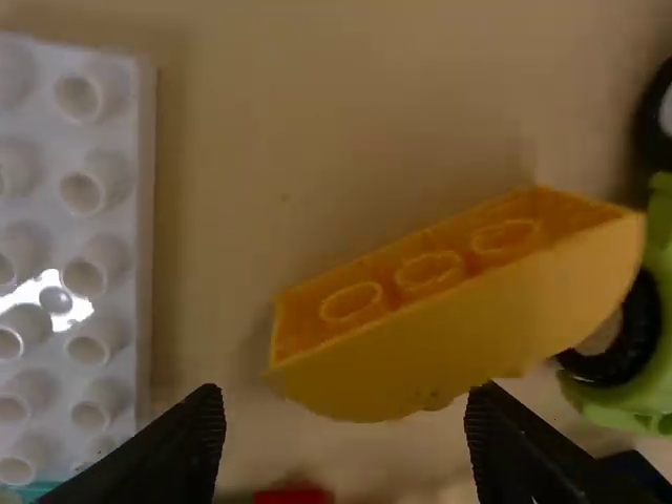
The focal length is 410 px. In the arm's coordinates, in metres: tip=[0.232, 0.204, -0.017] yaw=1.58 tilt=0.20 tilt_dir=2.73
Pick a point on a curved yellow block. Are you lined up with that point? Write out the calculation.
Curved yellow block: pixel (517, 303)
Where the gripper would land: (342, 371)
Error right in the picture ≈ 0.027 m
Error up in the picture ≈ 0.033 m
Picture right, in the arm's axes = (cos(yaw), sin(yaw)) = (cos(1.58), sin(1.58)) = (-0.009, 1.000)
Picture up, in the arm's axes = (-sin(yaw), cos(yaw)) = (-1.000, -0.009)
Move = error right × picture right + error up × picture up = 0.027 × (-0.009, 1.000) + 0.033 × (-1.000, -0.009) = (-0.033, 0.027) m
New position = tip + move = (0.232, 0.204) + (-0.033, 0.027) = (0.199, 0.231) m
Distance to move = √((-0.033)² + 0.027²) = 0.043 m
Lined up (within 0.02 m)? 0.043 ≥ 0.02, so no
